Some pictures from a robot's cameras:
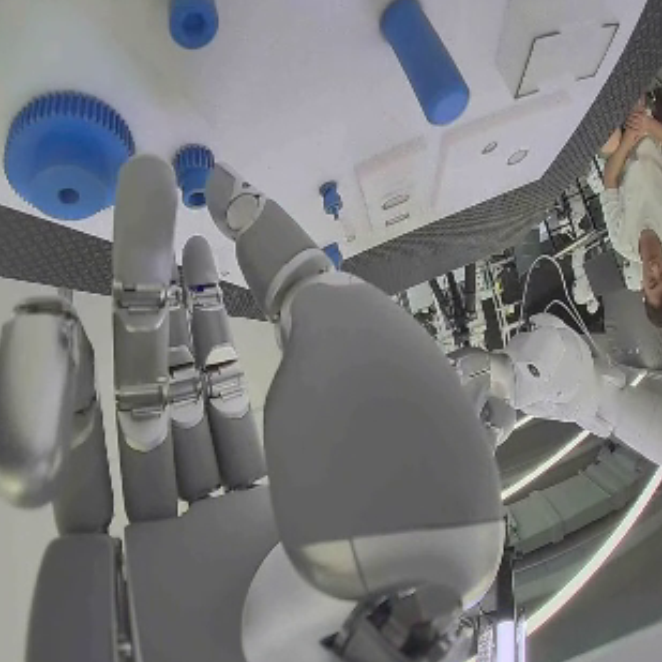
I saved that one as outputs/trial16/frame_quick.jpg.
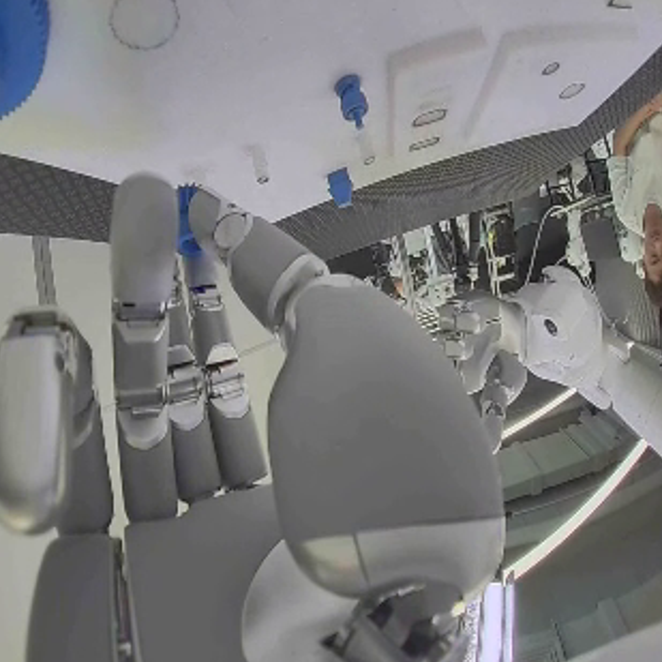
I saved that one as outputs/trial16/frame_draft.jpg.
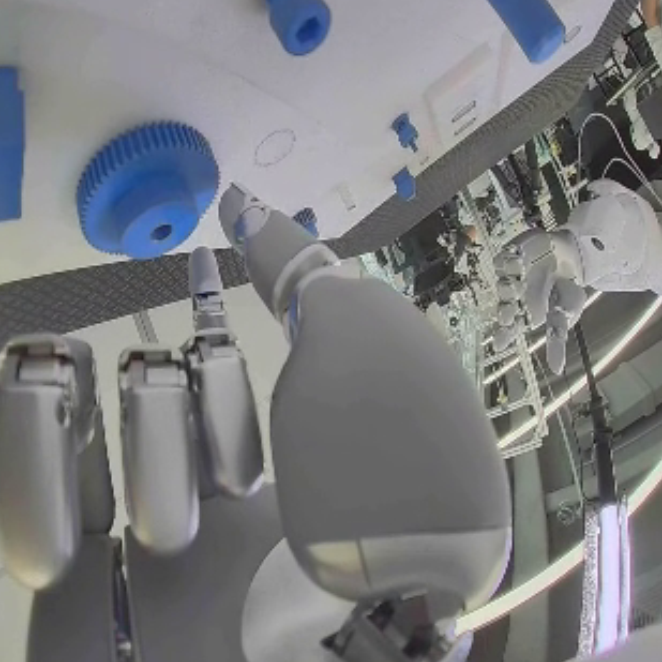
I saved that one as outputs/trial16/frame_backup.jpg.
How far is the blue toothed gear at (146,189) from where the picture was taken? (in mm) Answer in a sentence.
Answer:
The range from the camera to the blue toothed gear at (146,189) is 85 mm.
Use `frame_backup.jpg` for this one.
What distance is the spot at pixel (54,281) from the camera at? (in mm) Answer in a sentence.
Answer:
The spot at pixel (54,281) has a depth from the camera of 112 mm.
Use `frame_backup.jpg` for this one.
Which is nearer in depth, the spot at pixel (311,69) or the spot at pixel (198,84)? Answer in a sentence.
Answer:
In the depth comparison of the spot at pixel (311,69) and the spot at pixel (198,84), the closer one is the spot at pixel (198,84).
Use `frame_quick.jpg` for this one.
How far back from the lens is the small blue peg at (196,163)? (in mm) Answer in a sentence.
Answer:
Relative to the camera, the small blue peg at (196,163) sits at a depth of 122 mm.
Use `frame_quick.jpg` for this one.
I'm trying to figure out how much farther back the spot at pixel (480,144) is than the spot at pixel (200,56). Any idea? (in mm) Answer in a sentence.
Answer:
From the viewpoint, the spot at pixel (480,144) is farther than the spot at pixel (200,56) by approximately 117 mm.
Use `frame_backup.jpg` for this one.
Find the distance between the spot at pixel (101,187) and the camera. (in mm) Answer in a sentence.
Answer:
Measured from the camera, the spot at pixel (101,187) is 73 mm away.
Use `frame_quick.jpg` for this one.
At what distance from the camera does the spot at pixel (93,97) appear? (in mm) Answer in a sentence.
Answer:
The spot at pixel (93,97) has a depth from the camera of 73 mm.
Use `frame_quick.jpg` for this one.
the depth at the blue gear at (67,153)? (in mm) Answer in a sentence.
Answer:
From the lens, the blue gear at (67,153) is about 73 mm away.
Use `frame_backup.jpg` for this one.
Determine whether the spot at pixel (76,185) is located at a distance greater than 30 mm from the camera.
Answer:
yes
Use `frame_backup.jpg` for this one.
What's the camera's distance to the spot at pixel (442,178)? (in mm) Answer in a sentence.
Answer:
The estimated depth of the spot at pixel (442,178) from the camera is 442 mm.
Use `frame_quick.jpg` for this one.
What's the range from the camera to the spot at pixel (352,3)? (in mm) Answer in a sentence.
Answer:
The spot at pixel (352,3) has a depth from the camera of 76 mm.
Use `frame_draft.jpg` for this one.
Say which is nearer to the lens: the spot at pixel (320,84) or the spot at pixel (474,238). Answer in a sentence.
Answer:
Between the spot at pixel (320,84) and the spot at pixel (474,238), the one that comes first in depth is the spot at pixel (320,84).
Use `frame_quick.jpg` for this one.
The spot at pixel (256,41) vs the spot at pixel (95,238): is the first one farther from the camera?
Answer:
no
